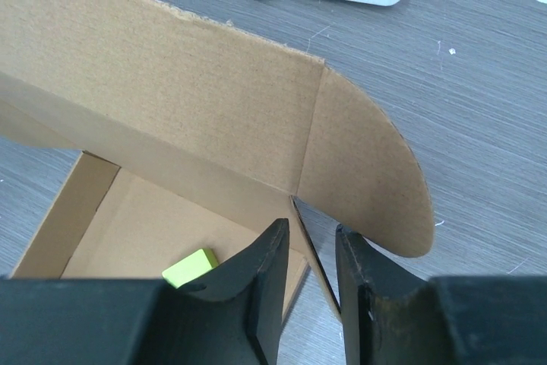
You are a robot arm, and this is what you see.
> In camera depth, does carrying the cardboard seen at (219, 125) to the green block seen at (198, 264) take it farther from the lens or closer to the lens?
farther
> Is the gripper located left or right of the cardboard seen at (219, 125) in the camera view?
right
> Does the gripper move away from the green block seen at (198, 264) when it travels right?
yes
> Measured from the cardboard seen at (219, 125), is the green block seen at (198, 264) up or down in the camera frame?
down
